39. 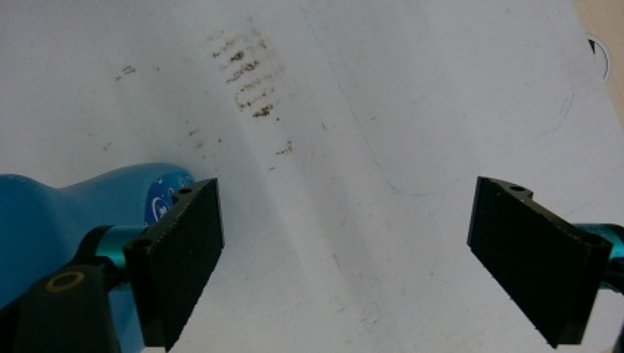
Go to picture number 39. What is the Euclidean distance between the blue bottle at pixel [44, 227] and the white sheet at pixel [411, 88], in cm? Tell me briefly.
~23.8 centimeters
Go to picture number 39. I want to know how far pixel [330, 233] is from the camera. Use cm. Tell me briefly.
Its depth is about 25.1 centimeters.
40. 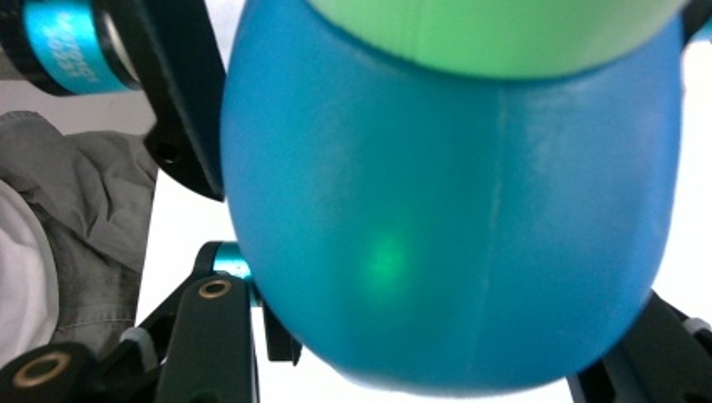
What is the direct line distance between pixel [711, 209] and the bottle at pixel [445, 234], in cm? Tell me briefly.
About 39.3 centimeters apart.
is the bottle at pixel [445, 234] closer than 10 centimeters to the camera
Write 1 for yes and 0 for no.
1
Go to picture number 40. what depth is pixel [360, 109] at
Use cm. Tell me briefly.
Looks like 4.7 centimeters.
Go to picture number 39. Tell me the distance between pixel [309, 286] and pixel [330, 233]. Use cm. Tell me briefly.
About 4.5 centimeters.
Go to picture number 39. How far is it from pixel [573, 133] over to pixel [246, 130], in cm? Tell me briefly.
26.8 centimeters or so.
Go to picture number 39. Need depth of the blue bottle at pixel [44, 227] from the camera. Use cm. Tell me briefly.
Somewhere near 9.5 centimeters.
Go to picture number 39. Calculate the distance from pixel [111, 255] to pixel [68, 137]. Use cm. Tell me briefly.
approx 21.6 centimeters
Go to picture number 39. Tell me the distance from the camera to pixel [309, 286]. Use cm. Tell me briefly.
25.2 centimeters or so.
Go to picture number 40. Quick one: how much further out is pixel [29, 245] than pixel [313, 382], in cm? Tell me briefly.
About 5.2 centimeters.
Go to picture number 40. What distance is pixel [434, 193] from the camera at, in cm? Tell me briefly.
Maybe 4.8 centimeters.
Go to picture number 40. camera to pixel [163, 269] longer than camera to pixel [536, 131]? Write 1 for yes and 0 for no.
1
